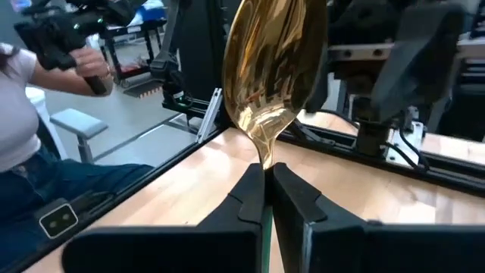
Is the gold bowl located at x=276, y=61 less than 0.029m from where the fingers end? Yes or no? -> no
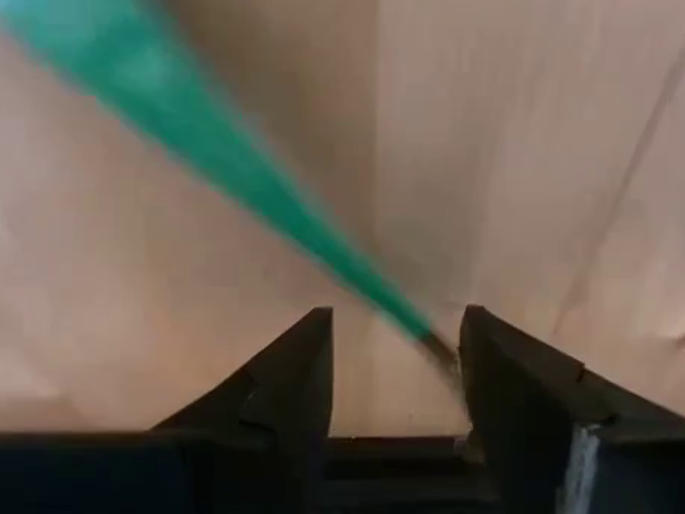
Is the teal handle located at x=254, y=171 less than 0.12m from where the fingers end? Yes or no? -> yes
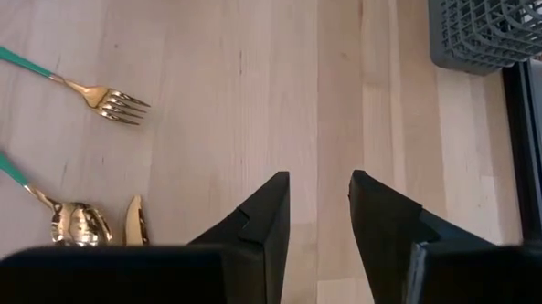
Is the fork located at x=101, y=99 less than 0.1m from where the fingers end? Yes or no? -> no
